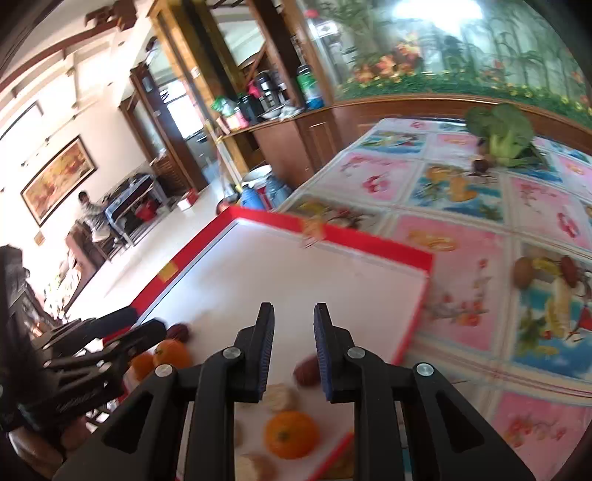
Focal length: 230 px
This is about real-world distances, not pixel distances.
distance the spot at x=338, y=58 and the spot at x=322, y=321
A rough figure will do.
The distance of the spot at x=338, y=58 from the spot at x=322, y=321 is about 142cm.
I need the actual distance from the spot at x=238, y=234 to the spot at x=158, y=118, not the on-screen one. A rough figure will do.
Taking depth into account, the spot at x=238, y=234 and the spot at x=158, y=118 are 346cm apart.
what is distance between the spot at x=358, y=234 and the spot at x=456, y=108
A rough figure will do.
The actual distance between the spot at x=358, y=234 and the spot at x=456, y=108 is close to 108cm.
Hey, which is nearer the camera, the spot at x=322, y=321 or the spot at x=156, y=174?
For the spot at x=322, y=321 versus the spot at x=156, y=174, closer to the camera is the spot at x=322, y=321.
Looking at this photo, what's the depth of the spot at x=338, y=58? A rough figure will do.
Relative to the camera, the spot at x=338, y=58 sits at a depth of 93cm.
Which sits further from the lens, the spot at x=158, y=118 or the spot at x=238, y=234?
Comparing the spot at x=238, y=234 with the spot at x=158, y=118, the object at greater depth is the spot at x=158, y=118.
